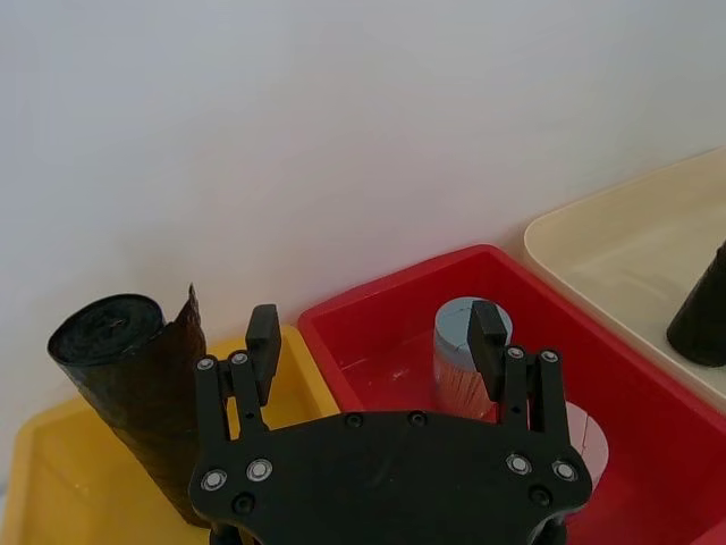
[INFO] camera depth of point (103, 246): 257 millimetres.
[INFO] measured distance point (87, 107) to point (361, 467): 218 millimetres.
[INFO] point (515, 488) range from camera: 97 millimetres.
